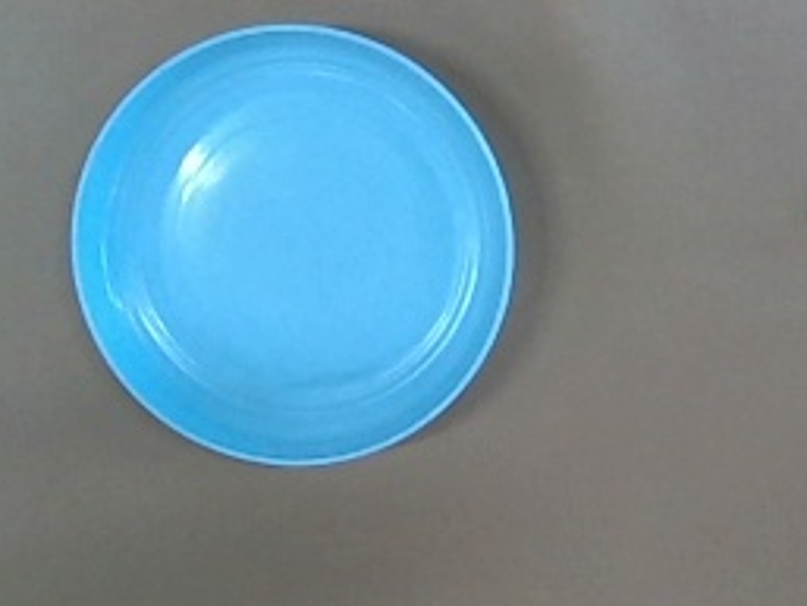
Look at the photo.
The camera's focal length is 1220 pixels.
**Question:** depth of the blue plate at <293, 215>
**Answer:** 562 millimeters

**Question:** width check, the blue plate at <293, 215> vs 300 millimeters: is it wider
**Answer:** no

